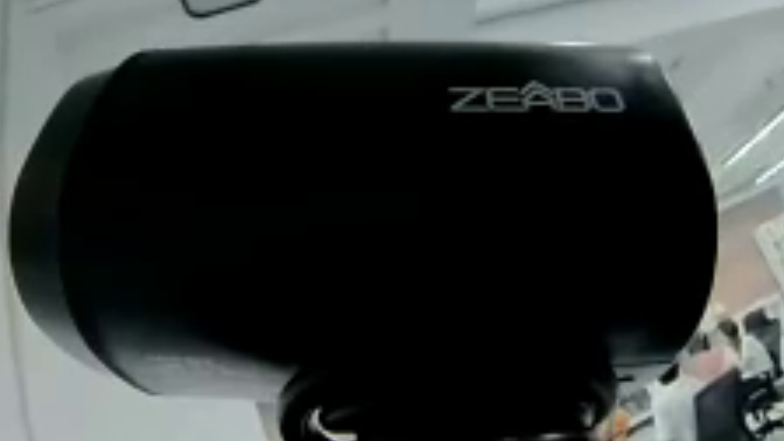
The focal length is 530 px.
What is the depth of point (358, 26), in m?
1.814
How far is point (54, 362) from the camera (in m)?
0.843
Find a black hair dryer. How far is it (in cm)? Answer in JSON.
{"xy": [369, 232], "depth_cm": 9.6}
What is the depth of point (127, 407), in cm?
109.5
